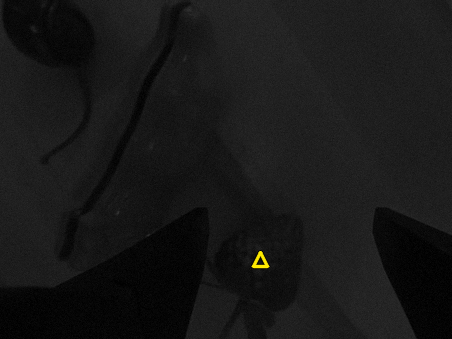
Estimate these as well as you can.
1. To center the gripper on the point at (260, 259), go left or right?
left
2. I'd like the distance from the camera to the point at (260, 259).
0.109 m
